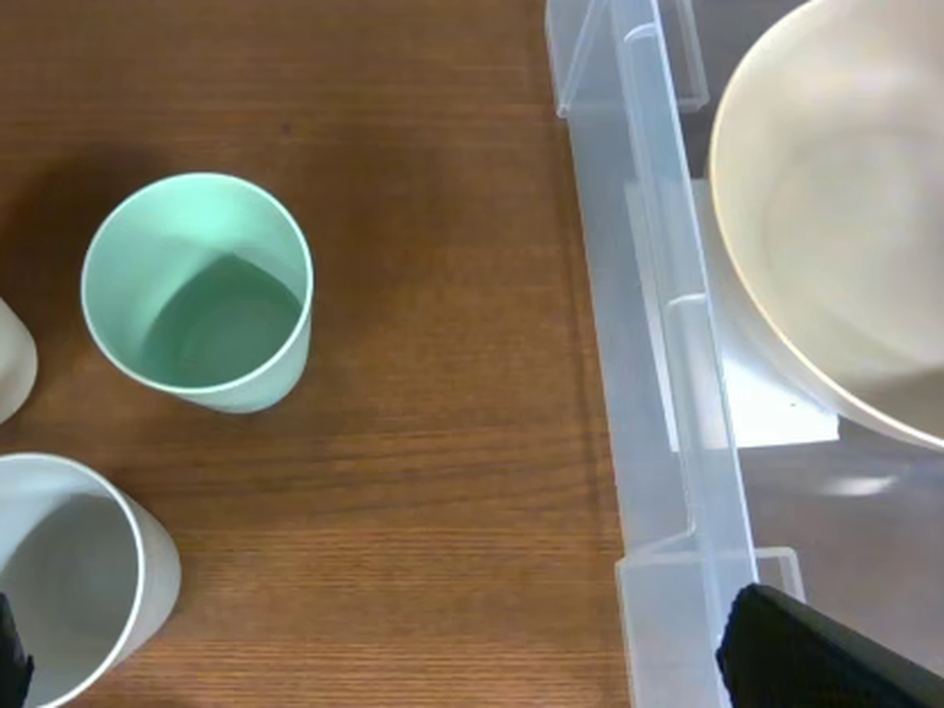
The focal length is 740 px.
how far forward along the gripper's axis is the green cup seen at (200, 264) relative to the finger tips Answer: Roughly 22.2 cm
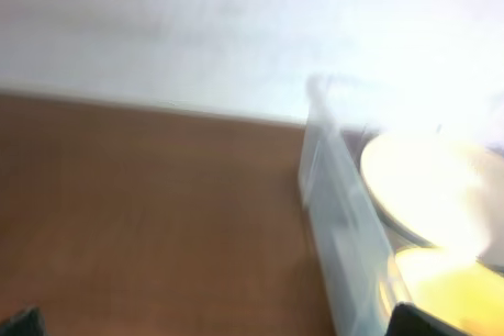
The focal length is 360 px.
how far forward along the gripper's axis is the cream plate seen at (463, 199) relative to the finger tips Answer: Roughly 31.3 cm
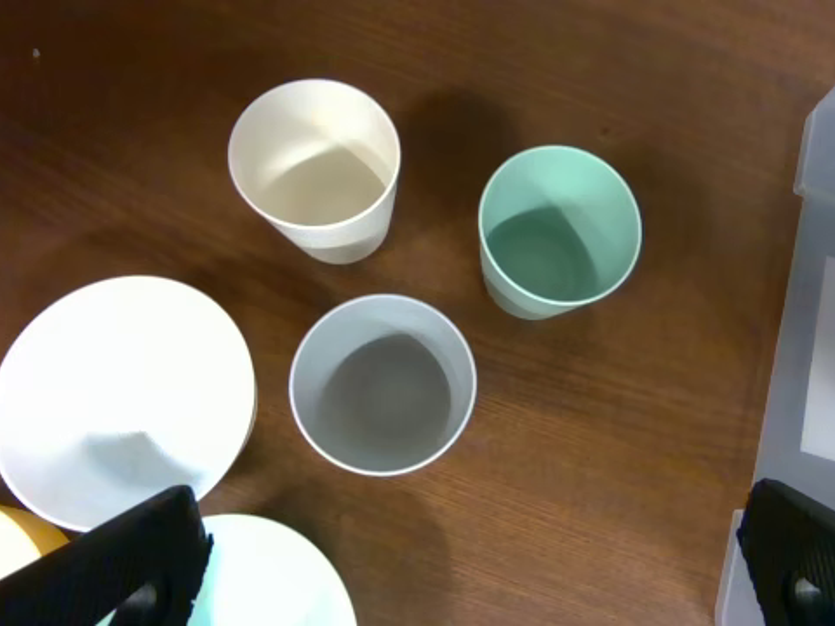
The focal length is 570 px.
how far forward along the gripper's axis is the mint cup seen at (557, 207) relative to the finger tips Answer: Roughly 24.3 cm
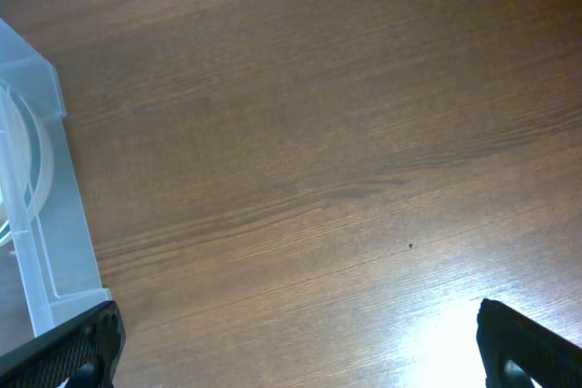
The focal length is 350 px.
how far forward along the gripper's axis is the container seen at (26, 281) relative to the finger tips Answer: Roughly 13.3 cm
